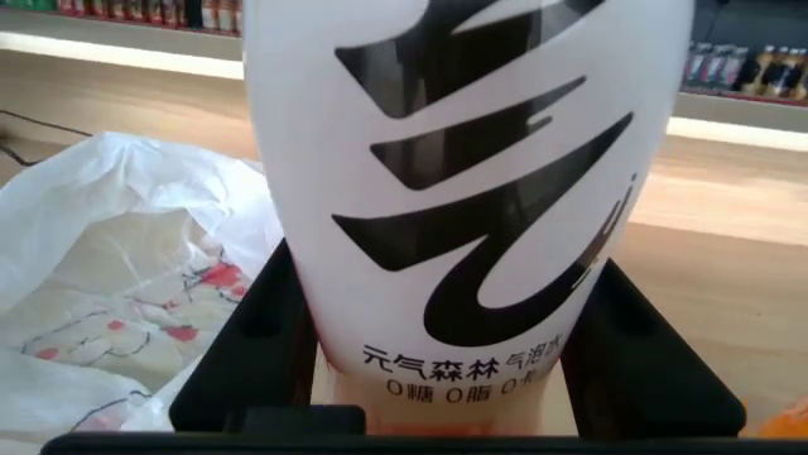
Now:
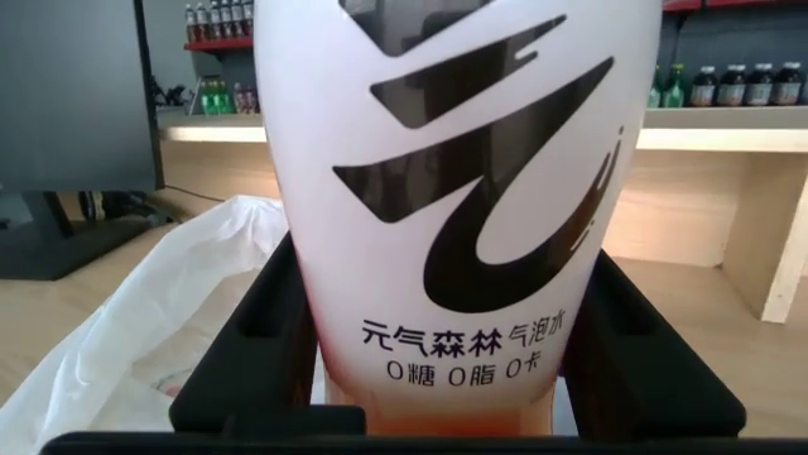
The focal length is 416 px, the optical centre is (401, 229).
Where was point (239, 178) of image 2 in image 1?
[94, 102]
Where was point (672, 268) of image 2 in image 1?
hidden
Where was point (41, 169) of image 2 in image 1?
out of view
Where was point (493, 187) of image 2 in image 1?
moved
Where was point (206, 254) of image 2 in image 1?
[67, 200]
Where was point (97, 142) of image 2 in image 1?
out of view
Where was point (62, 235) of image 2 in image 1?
out of view
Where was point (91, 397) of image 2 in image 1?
out of view
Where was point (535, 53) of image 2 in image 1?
moved
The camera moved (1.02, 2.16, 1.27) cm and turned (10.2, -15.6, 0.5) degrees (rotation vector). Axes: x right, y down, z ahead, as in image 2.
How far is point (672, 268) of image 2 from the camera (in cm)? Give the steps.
In image 1: hidden, so can't triangulate
Depth ~ 48.3 cm
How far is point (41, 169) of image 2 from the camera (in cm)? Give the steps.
In image 1: out of view, so can't triangulate
Depth ~ 57.4 cm
